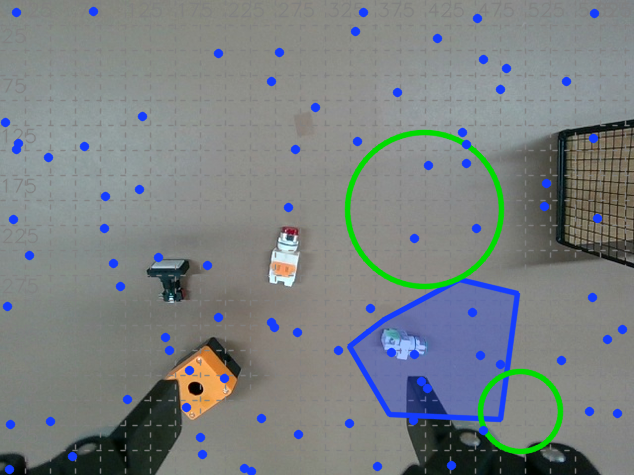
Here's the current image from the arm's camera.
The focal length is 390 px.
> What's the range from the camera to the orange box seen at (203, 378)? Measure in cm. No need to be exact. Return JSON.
{"estimate_cm": 54}
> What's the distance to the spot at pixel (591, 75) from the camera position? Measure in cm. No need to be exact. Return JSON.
{"estimate_cm": 50}
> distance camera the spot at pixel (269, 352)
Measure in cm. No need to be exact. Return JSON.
{"estimate_cm": 59}
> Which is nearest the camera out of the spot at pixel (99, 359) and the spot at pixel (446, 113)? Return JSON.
{"estimate": "spot at pixel (446, 113)"}
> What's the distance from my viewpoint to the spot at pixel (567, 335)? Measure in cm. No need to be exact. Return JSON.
{"estimate_cm": 58}
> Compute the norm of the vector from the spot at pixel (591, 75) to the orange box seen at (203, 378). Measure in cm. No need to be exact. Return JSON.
{"estimate_cm": 67}
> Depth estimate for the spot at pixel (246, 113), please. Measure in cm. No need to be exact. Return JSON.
{"estimate_cm": 52}
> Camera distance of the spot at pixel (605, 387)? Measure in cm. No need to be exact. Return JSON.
{"estimate_cm": 59}
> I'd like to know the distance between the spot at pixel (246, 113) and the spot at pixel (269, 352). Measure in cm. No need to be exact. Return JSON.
{"estimate_cm": 35}
